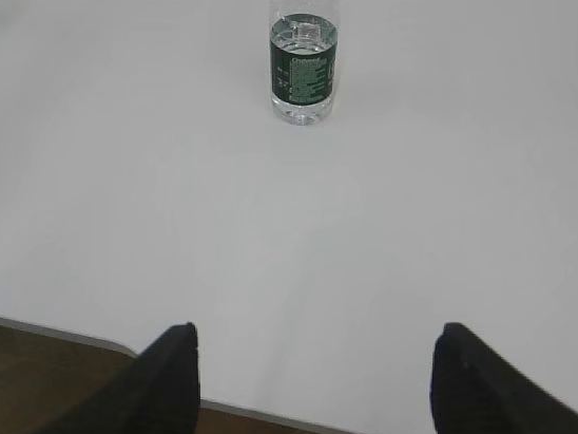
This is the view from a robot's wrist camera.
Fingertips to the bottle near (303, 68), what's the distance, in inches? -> Looks like 14.3in.
